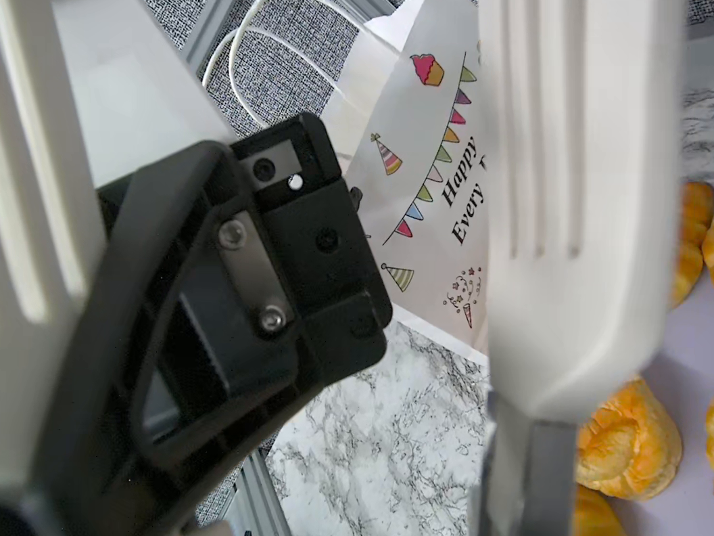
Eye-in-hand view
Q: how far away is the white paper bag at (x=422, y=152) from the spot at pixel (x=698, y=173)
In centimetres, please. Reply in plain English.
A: Straight line: 25.7 centimeters.
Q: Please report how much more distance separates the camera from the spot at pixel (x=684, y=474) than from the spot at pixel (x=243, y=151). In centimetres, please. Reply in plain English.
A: Roughly 19.0 centimeters farther from the camera.
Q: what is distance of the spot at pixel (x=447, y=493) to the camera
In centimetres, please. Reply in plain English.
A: The depth is 46.4 centimeters.
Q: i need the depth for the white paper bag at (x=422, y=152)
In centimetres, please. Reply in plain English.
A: 32.3 centimeters.
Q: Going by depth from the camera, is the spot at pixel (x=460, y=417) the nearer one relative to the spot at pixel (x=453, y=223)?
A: no
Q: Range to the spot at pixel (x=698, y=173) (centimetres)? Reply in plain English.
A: It's about 39.3 centimeters away.
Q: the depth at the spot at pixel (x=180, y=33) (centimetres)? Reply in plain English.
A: Its depth is about 65.8 centimeters.
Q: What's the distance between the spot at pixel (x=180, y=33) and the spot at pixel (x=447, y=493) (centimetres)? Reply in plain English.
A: Roughly 66.9 centimeters in a straight line.
